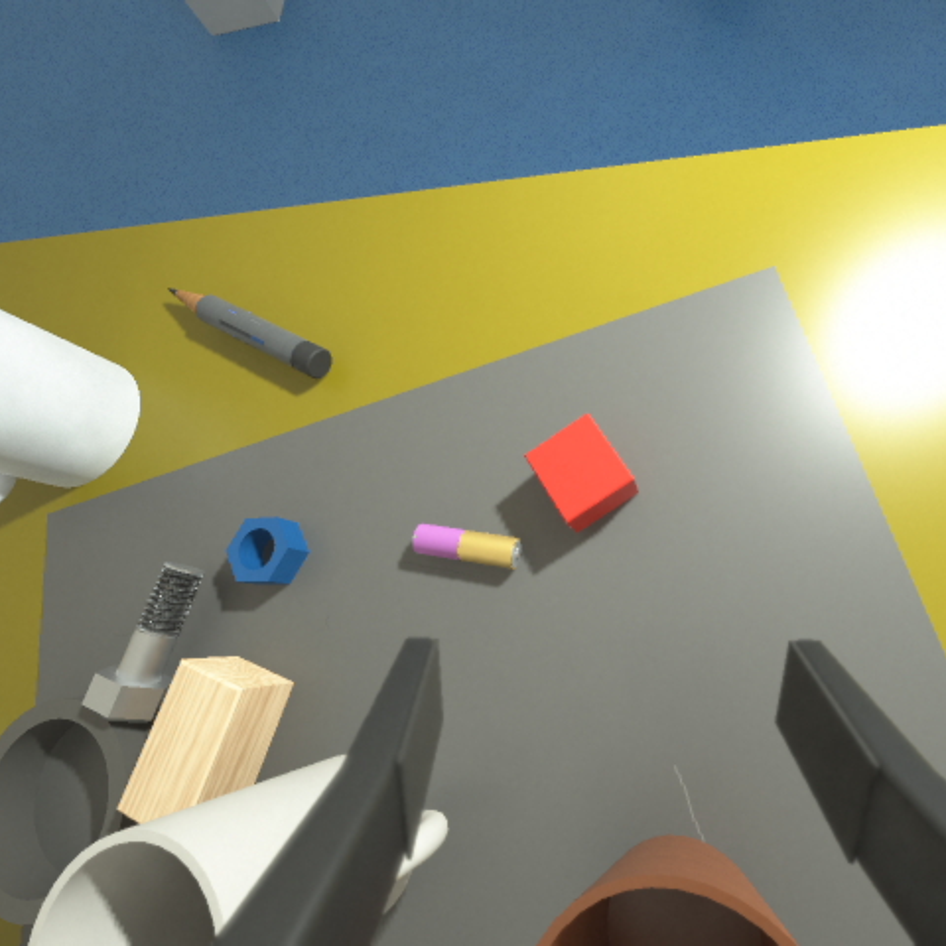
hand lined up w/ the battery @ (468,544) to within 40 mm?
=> no
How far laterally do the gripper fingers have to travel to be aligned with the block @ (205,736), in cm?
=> Something like 15.5 cm to the left.
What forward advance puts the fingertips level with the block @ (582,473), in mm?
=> Around 155 mm to go.
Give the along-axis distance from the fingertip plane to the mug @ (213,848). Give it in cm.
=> Roughly 4.3 cm.
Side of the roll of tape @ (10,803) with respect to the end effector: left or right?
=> Confirmed: left.
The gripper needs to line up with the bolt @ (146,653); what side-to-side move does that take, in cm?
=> About 20.4 cm to the left, I think.
